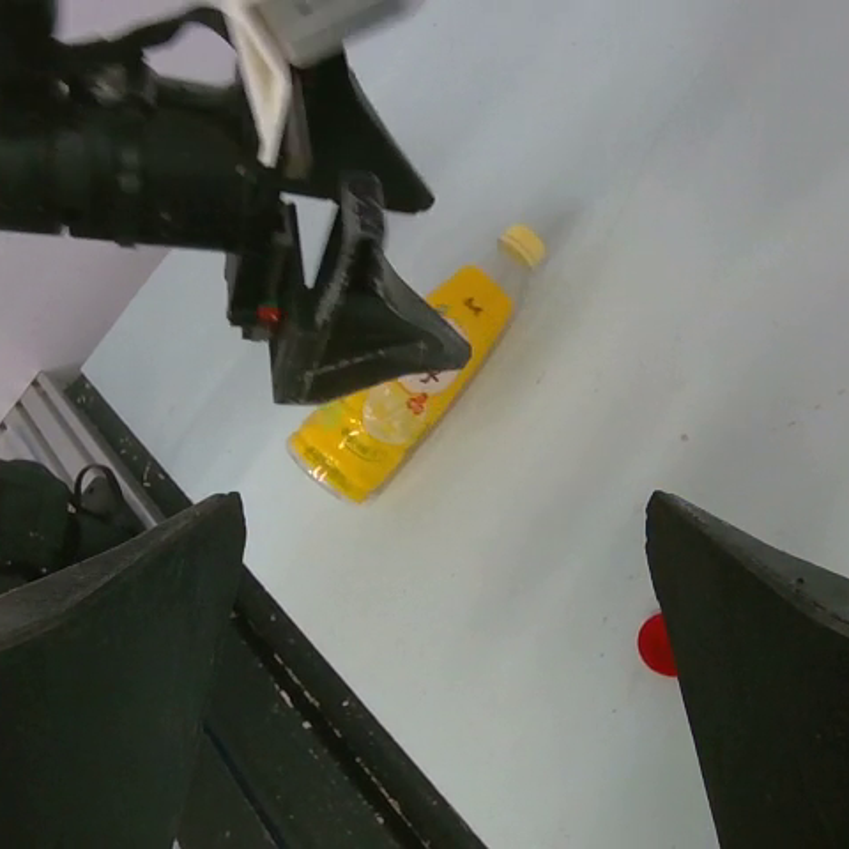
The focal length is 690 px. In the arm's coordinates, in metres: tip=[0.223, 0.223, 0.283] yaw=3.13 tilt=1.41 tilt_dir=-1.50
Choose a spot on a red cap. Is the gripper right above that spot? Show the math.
Red cap: at (650, 653)
Going straight down, the gripper lands at: (679, 680)
Offset right in the picture ≈ -0.011 m
Offset up in the picture ≈ 0.013 m
Picture right, in the arm's axes = (cos(yaw), sin(yaw)) = (cos(3.13), sin(3.13)) = (-1.000, 0.012)
Picture up, in the arm's axes = (-sin(yaw), cos(yaw)) = (-0.012, -1.000)
Move = offset right · picture right + offset up · picture up = -0.011 · (-1.000, 0.012) + 0.013 · (-0.012, -1.000) = (0.011, -0.013) m
Goal = tip + move = (0.223, 0.223) + (0.011, -0.013) = (0.234, 0.210) m
Length of the move = √(0.011² + (-0.013)²) = 0.017 m
Lined up (within 0.02 m)? 0.017 < 0.02, so yes
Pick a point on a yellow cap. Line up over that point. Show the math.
Yellow cap: at (520, 239)
Going straight down, the gripper lands at: (679, 680)
Offset right in the picture ≈ -0.056 m
Offset up in the picture ≈ 0.295 m
Picture right, in the arm's axes = (cos(yaw), sin(yaw)) = (cos(3.13), sin(3.13)) = (-1.000, 0.012)
Picture up, in the arm's axes = (-sin(yaw), cos(yaw)) = (-0.012, -1.000)
Move = offset right · picture right + offset up · picture up = -0.056 · (-1.000, 0.012) + 0.295 · (-0.012, -1.000) = (0.052, -0.296) m
Goal = tip + move = (0.223, 0.223) + (0.052, -0.296) = (0.275, -0.073) m
Length of the move = √(0.052² + (-0.296)²) = 0.301 m
Lined up before the move (within 0.02 m)? 0.301 ≥ 0.02, so no
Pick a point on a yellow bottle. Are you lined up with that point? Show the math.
Yellow bottle: at (352, 443)
Going straight down, the gripper lands at: (679, 680)
Offset right in the picture ≈ -0.170 m
Offset up in the picture ≈ 0.149 m
Picture right, in the arm's axes = (cos(yaw), sin(yaw)) = (cos(3.13), sin(3.13)) = (-1.000, 0.012)
Picture up, in the arm's axes = (-sin(yaw), cos(yaw)) = (-0.012, -1.000)
Move = offset right · picture right + offset up · picture up = -0.170 · (-1.000, 0.012) + 0.149 · (-0.012, -1.000) = (0.168, -0.151) m
Goal = tip + move = (0.223, 0.223) + (0.168, -0.151) = (0.391, 0.072) m
Length of the move = √(0.168² + (-0.151)²) = 0.226 m
Lined up (within 0.02 m)? 0.226 ≥ 0.02, so no
